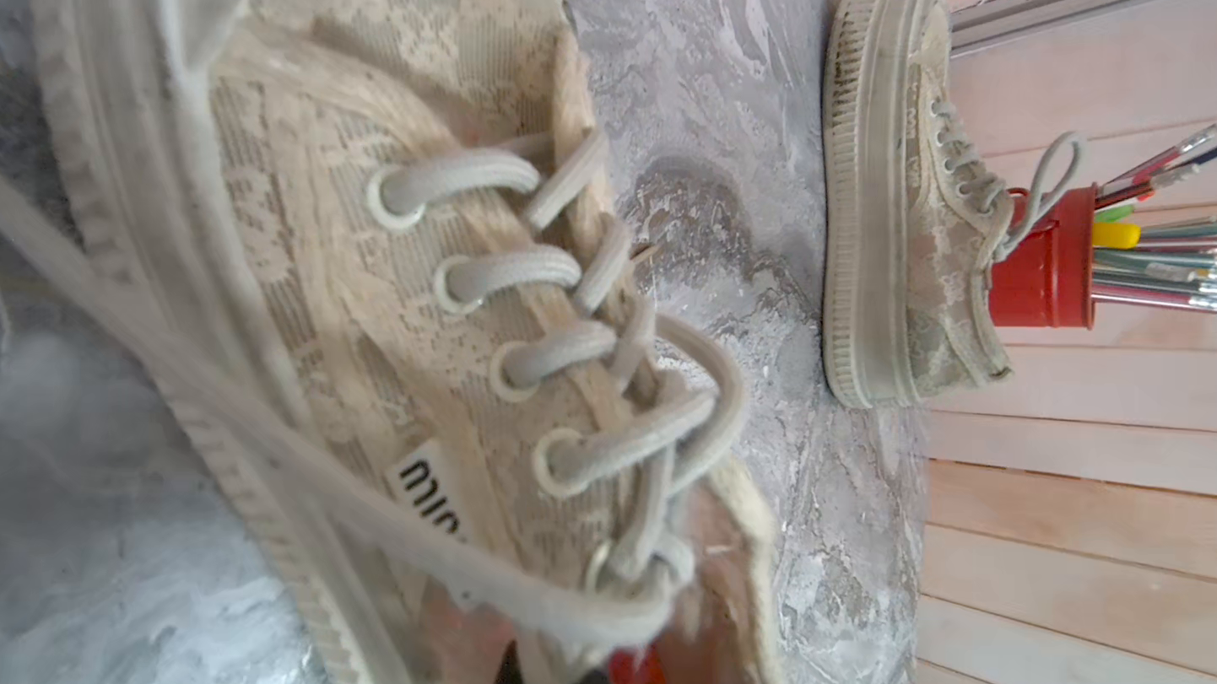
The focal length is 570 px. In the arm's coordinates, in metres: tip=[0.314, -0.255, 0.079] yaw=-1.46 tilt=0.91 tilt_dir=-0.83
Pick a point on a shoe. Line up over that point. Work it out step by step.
Shoe: at (333, 147)
Going straight down, the gripper lands at: (368, 560)
Gap right in the picture ≈ -0.026 m
Gap up in the picture ≈ 0.080 m
Picture right, in the arm's axes = (cos(yaw), sin(yaw)) = (cos(-1.46), sin(-1.46)) = (0.111, -0.994)
Picture up, in the arm's axes = (-sin(yaw), cos(yaw)) = (0.994, 0.111)
Move = gap right × picture right + gap up × picture up = -0.026 × (0.111, -0.994) + 0.080 × (0.994, 0.111) = (0.077, 0.035) m
Goal = tip + move = (0.314, -0.255) + (0.077, 0.035) = (0.391, -0.220) m
Length of the move = √(0.077² + 0.035²) = 0.085 m
Lined up before moving (within 0.02 m)? 0.085 ≥ 0.02, so no
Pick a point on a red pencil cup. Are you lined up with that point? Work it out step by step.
Red pencil cup: at (1042, 280)
Going straight down, the gripper lands at: (368, 560)
Gap right in the picture ≈ 0.429 m
Gap up in the picture ≈ 0.088 m
Picture right, in the arm's axes = (cos(yaw), sin(yaw)) = (cos(-1.46), sin(-1.46)) = (0.111, -0.994)
Picture up, in the arm's axes = (-sin(yaw), cos(yaw)) = (0.994, 0.111)
Move = gap right × picture right + gap up × picture up = 0.429 × (0.111, -0.994) + 0.088 × (0.994, 0.111) = (0.135, -0.417) m
Goal = tip + move = (0.314, -0.255) + (0.135, -0.417) = (0.449, -0.672) m
Length of the move = √(0.135² + (-0.417)²) = 0.438 m
Lined up (within 0.02 m)? 0.438 ≥ 0.02, so no
